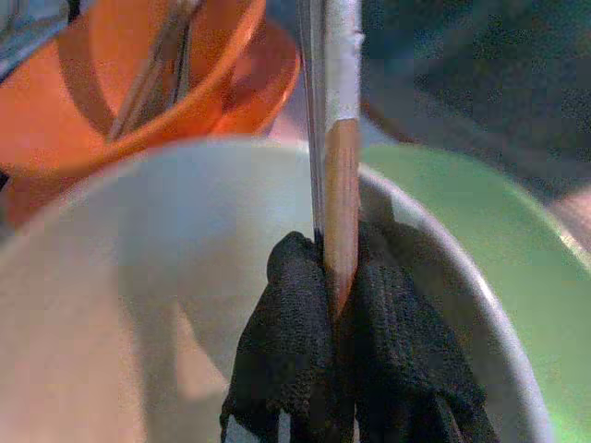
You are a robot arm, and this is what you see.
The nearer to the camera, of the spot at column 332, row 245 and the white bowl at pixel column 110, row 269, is the spot at column 332, row 245.
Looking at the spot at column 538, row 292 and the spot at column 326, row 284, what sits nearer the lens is the spot at column 326, row 284.
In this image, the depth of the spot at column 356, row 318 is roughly 2.8 inches.
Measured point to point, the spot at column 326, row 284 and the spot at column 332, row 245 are 0.3 inches apart.
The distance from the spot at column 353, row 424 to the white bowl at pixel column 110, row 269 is 3.7 inches.
